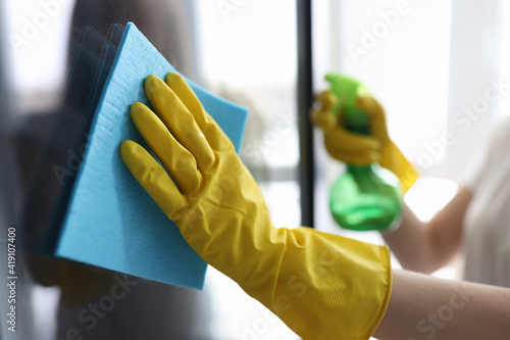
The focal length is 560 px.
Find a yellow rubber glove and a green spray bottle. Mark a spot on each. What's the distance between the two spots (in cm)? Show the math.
Yellow rubber glove: pixel (359, 142), depth ≈ 70.1 cm
Green spray bottle: pixel (362, 182), depth ≈ 70.0 cm
Offset in the image plane ≈ 5.0 cm
Depth offset = 70.1 - 70.0 = 0.1 cm
Straight-line distance = sqrt(offset in the image plane^2 + depth offset^2) = sqrt(5.0^2 + 0.1^2) = 5.0 cm
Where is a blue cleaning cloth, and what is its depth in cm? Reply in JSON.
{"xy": [115, 192], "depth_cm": 44.3}
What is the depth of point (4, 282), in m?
0.427
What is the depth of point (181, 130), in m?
0.469
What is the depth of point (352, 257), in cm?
51.1
